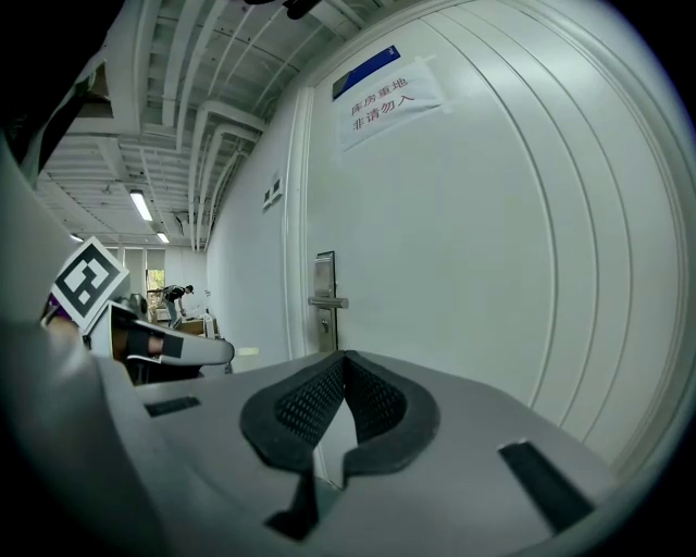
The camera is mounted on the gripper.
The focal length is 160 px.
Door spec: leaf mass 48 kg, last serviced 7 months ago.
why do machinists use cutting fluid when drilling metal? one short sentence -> It cools and lubricates the cut, so the tool lasts longer and the finish is better.
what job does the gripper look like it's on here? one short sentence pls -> It looks like the gripper is approaching a closed door, probably to open it.
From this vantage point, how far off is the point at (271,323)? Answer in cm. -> The range from the camera to the point at (271,323) is 72.1 cm.
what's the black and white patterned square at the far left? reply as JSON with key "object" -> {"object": "fiducial marker"}
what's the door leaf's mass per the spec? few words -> 48 kg
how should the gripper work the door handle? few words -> Grip the lever, turn gently, don't force it.
